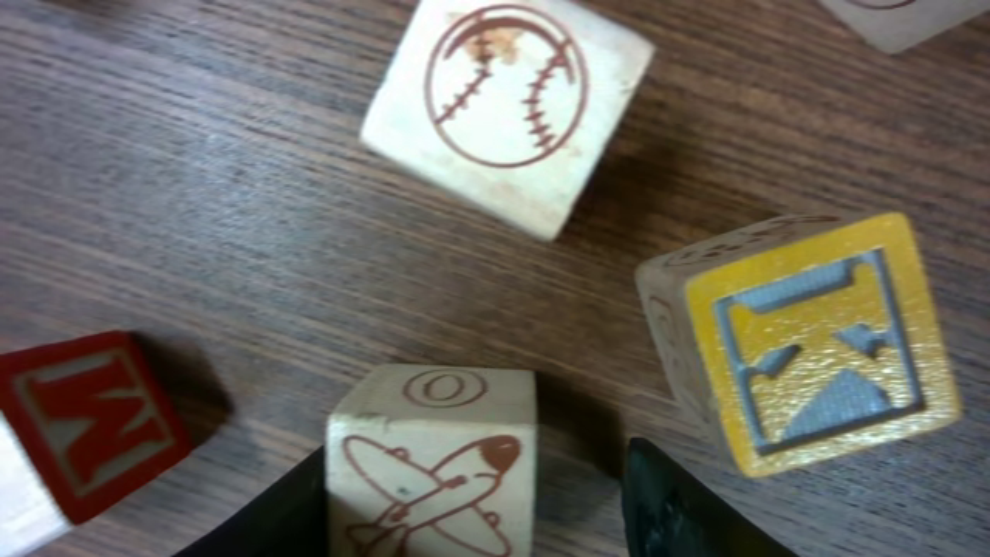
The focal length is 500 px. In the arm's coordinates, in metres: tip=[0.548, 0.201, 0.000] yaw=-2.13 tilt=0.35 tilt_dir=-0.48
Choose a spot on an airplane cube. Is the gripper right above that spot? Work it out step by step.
Airplane cube: at (435, 466)
Going straight down, the gripper lands at: (489, 461)
Offset right in the image ~ -0.007 m
Offset up in the image ~ 0.010 m
Image right, in the arm's axes = (cos(yaw), sin(yaw)) = (cos(-2.13), sin(-2.13)) = (-0.531, -0.848)
Image up, in the arm's axes = (-sin(yaw), cos(yaw)) = (0.848, -0.531)
Move = offset right * image right + offset up * image up = -0.007 * (-0.531, -0.848) + 0.010 * (0.848, -0.531) = (0.012, 0.001) m
Goal = tip + move = (0.548, 0.201) + (0.012, 0.001) = (0.560, 0.202) m
Length of the move = sqrt(0.012**2 + 0.001**2) = 0.012 m
Lined up (within 0.02 m)? 0.012 < 0.02, so yes
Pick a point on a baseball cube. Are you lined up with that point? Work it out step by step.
Baseball cube: at (509, 93)
Going straight down, the gripper lands at: (489, 461)
Offset right in the image ~ 0.003 m
Offset up in the image ~ 0.061 m
Image right, in the arm's axes = (cos(yaw), sin(yaw)) = (cos(-2.13), sin(-2.13)) = (-0.531, -0.848)
Image up, in the arm's axes = (-sin(yaw), cos(yaw)) = (0.848, -0.531)
Move = offset right * image right + offset up * image up = 0.003 * (-0.531, -0.848) + 0.061 * (0.848, -0.531) = (0.050, -0.035) m
Goal = tip + move = (0.548, 0.201) + (0.050, -0.035) = (0.598, 0.166) m
Length of the move = sqrt(0.050**2 + (-0.035)**2) = 0.061 m
Lined up (within 0.02 m)? 0.061 >= 0.02, so no
